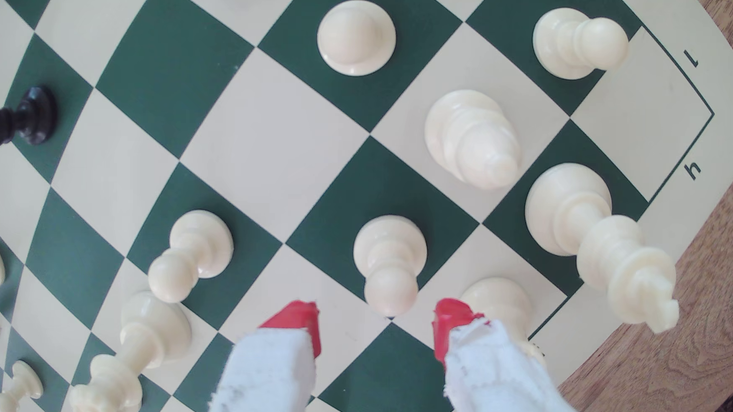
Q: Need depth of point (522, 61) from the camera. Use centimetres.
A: 11.9 cm
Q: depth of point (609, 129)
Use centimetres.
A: 12.3 cm
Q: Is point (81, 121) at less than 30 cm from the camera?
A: Yes
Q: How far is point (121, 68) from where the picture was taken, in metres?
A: 0.124 m
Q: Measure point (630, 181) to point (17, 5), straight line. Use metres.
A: 0.203 m
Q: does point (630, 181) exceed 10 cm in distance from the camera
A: Yes
